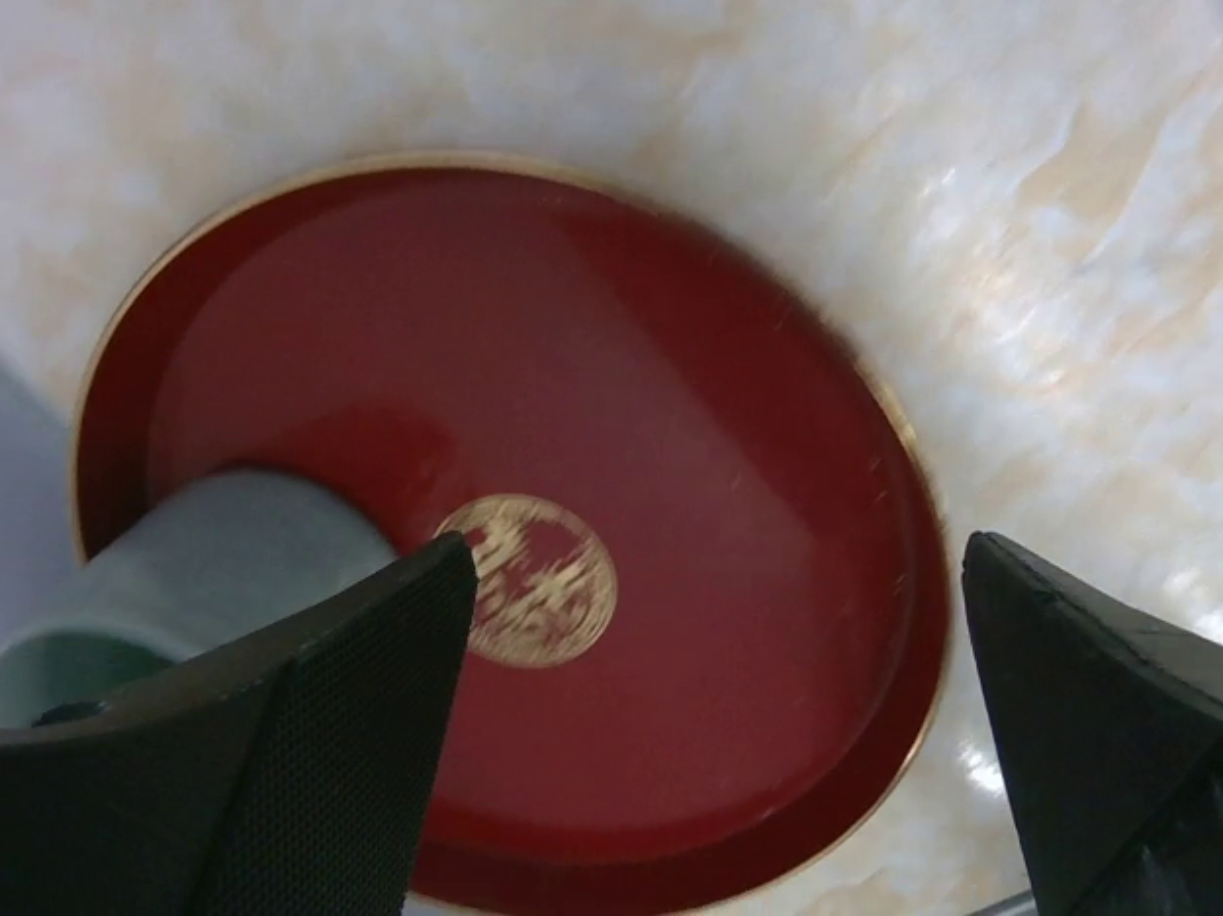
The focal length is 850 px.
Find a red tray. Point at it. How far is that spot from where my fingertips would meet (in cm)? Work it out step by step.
Where the fingertips would meet: pixel (718, 556), depth ≈ 14.9 cm
Red tray: pixel (695, 425), depth ≈ 27.5 cm
Ahead = object depth - fingertip depth = 27.5 - 14.9 = 12.6 cm
Right of the fingertips ≈ -0.7 cm
Down from the fingertips ≈ -2.6 cm
Distance = √(ahead² + right² + down²) = √(12.6² + (-0.7)² + (-2.6)²) = 12.9 cm
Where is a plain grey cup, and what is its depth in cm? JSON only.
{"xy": [208, 574], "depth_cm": 24.4}
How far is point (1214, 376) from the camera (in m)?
0.26
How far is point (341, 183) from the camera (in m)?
0.24
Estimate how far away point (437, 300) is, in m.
0.27
